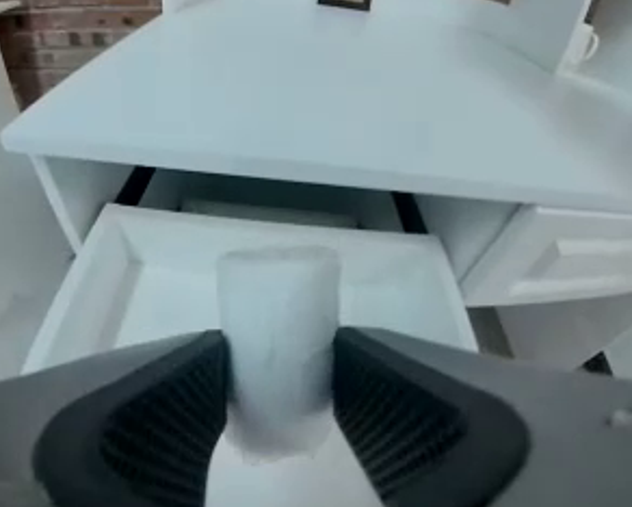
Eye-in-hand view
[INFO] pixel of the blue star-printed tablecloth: Not in frame
[INFO] camera-to-open drawer at [133, 289] distance (cm): 31.7
